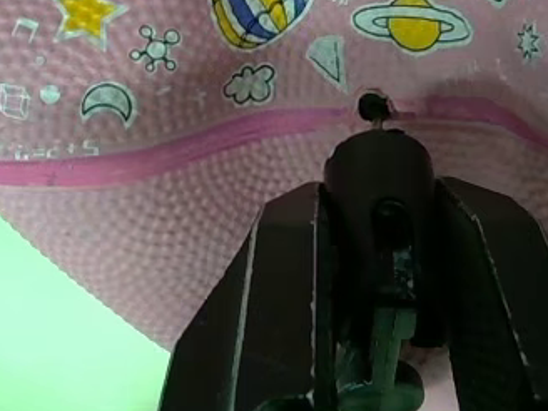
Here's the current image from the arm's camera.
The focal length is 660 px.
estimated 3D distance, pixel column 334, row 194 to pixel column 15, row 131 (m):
0.048
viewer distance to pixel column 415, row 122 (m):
0.107
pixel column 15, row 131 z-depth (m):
0.097
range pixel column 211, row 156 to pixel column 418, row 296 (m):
0.041
